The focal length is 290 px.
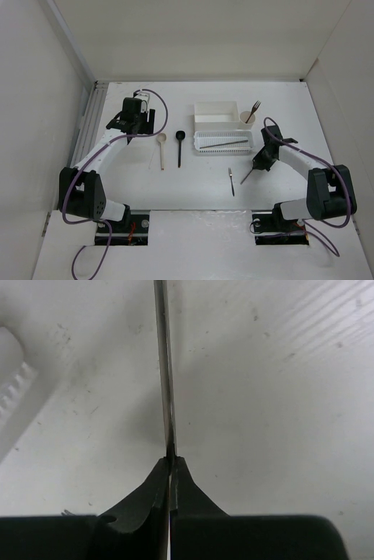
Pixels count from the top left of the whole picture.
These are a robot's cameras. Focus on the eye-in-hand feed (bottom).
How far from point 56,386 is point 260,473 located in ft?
0.406

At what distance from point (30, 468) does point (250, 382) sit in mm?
158

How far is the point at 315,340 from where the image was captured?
119 mm

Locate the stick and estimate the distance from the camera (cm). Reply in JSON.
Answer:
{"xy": [161, 360], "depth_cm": 13.4}

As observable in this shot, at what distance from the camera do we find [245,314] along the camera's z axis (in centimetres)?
11.7

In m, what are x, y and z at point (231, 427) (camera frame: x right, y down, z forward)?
(0.023, 0.004, 0.150)

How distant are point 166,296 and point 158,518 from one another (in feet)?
0.289

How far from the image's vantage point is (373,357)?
11.9cm

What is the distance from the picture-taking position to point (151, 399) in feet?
0.482

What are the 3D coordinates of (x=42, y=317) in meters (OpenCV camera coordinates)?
(-0.066, -0.047, 0.129)

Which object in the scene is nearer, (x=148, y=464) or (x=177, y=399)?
(x=177, y=399)

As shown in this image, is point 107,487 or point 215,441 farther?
point 107,487

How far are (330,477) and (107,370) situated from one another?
0.134m

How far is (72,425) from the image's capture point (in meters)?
0.165

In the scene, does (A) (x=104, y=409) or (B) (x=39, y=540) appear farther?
(A) (x=104, y=409)

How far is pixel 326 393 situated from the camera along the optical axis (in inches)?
5.18

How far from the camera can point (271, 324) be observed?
117mm

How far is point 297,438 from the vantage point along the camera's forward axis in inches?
5.82
